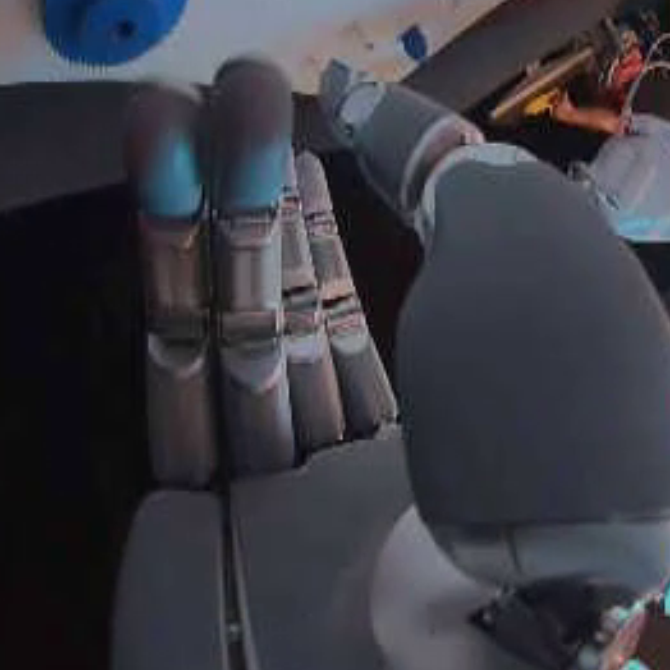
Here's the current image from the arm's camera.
1. Depth of pixel (300,21) from the viewer?
179 millimeters
2. Find the distance between pixel (464,34) and the camera.
286 millimeters
3. Would you say pixel (218,34) lies more than 400 millimeters from where the camera is?
no
4. Which sits further from the lens, pixel (392,65) or pixel (103,134)?
pixel (392,65)
5. Depth to pixel (326,29), please.
198 millimeters
6. how far pixel (464,34) from pixel (103,134)
346 millimeters
7. how far is it pixel (218,34) to pixel (392,65)
200 millimeters
